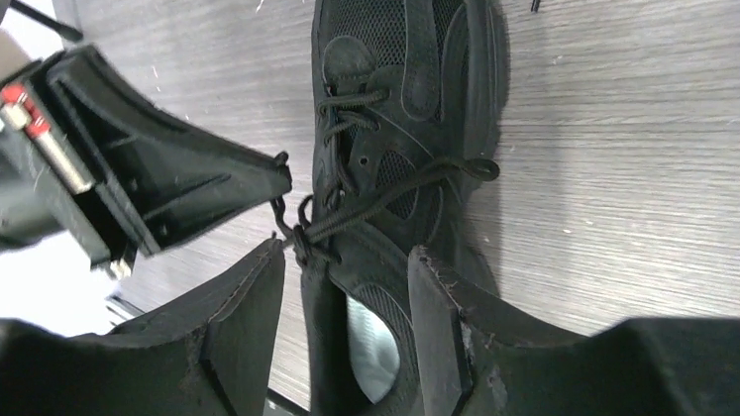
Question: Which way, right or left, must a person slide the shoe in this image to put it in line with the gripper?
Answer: left

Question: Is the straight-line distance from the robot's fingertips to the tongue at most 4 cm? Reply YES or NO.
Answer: NO

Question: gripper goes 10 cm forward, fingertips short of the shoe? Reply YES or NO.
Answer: NO

